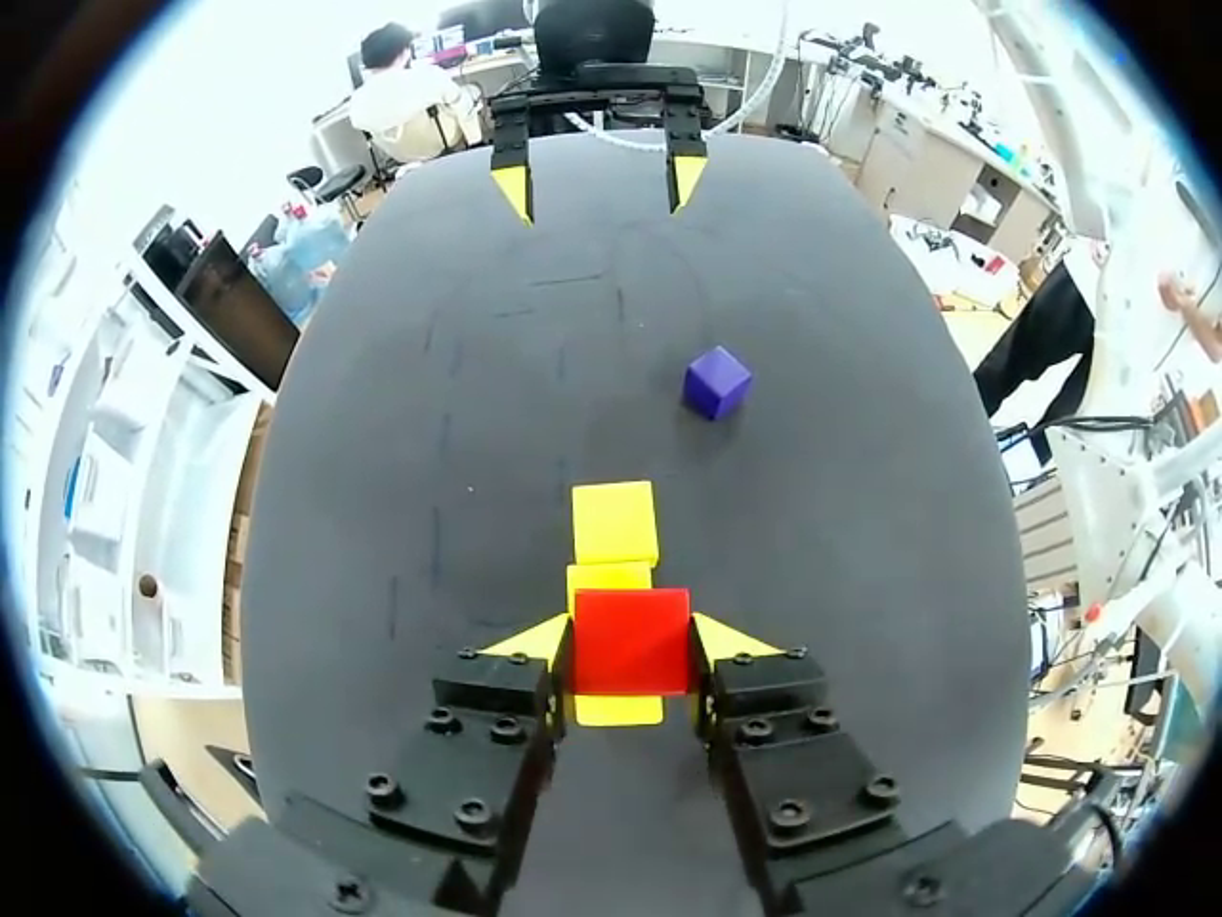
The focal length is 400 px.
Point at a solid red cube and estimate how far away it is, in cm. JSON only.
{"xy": [631, 631], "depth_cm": 10.6}
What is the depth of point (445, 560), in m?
0.232
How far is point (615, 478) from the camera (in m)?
0.251
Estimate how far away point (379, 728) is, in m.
0.187
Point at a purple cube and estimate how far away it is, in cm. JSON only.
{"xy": [715, 381], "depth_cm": 24.2}
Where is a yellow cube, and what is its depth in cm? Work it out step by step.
Location: (613, 514)
Edges: (573, 524), (653, 524)
Size in pixels = 653 - 573 = 80 px
True size: about 3.0 cm
Distance = focal length * true size / size in pixels = 400 * 3.0 / 80 = 15.0 cm
